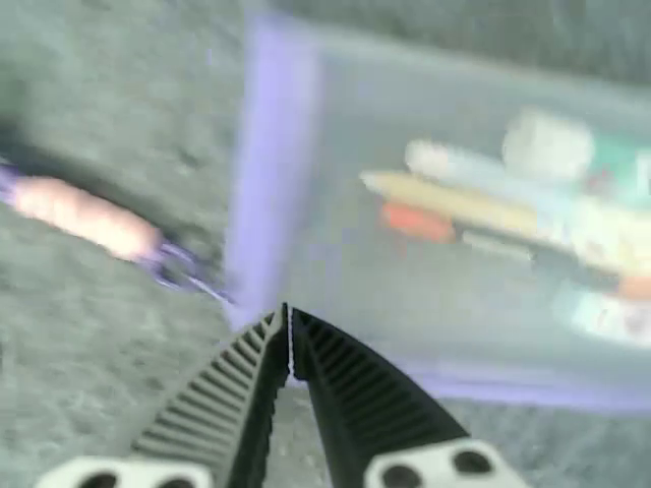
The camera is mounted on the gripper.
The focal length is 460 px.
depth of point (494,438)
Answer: Estimated at 0.222 m.
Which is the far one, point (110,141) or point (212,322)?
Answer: Point (212,322) is the more distant one.
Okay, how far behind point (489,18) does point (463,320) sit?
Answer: By about 0.040 m.
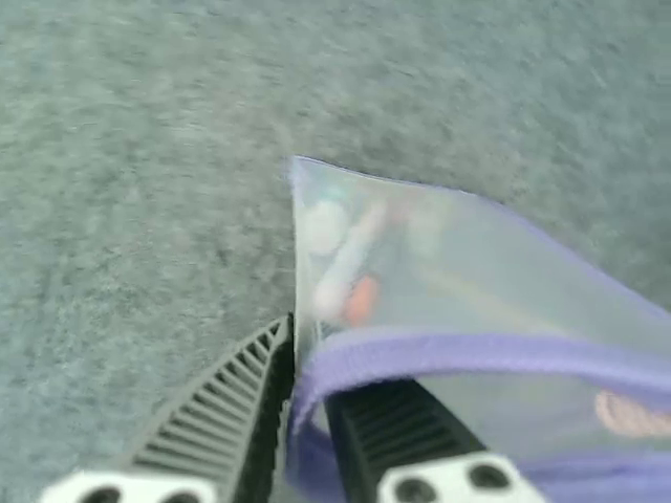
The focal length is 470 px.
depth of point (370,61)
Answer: Estimated at 0.319 m.
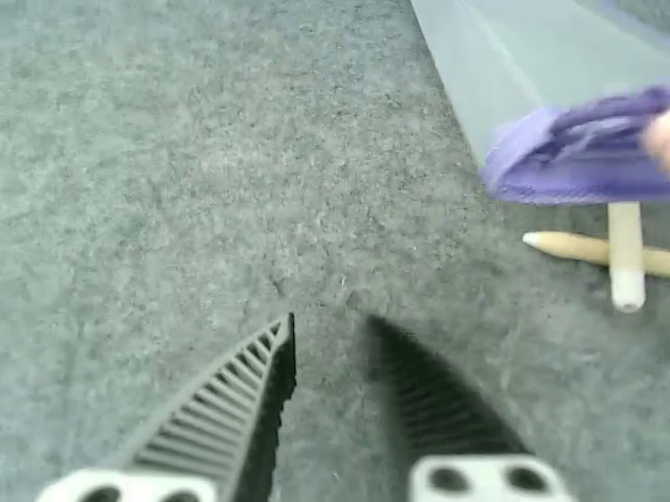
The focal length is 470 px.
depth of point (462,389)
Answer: Estimated at 0.098 m.
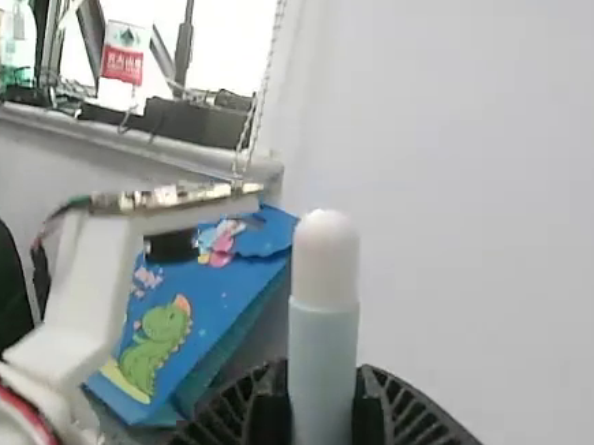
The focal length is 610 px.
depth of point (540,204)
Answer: Estimated at 0.488 m.
